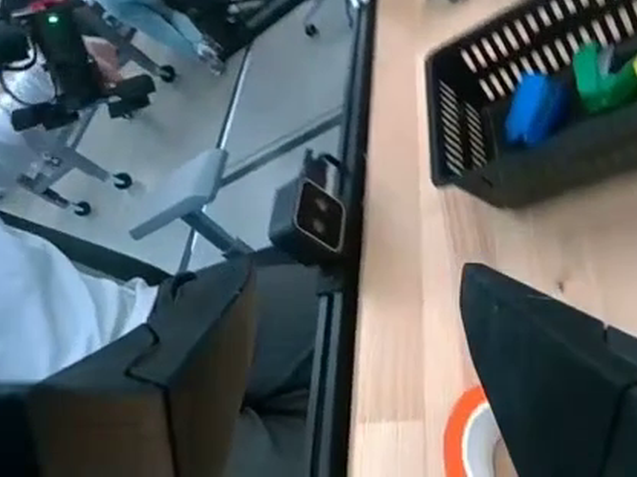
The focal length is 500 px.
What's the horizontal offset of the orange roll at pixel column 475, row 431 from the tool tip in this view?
Right 0.054 m
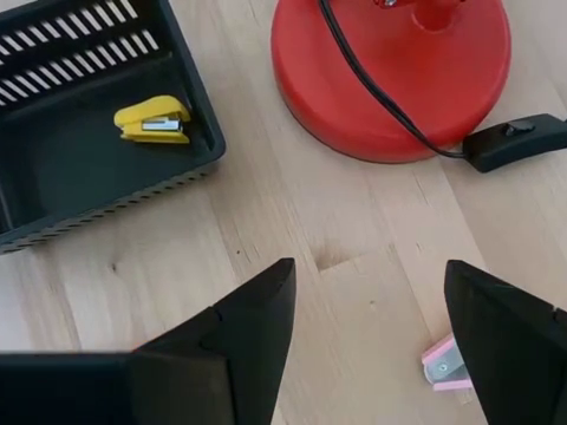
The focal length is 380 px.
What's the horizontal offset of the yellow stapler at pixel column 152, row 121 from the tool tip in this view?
Left 0.119 m
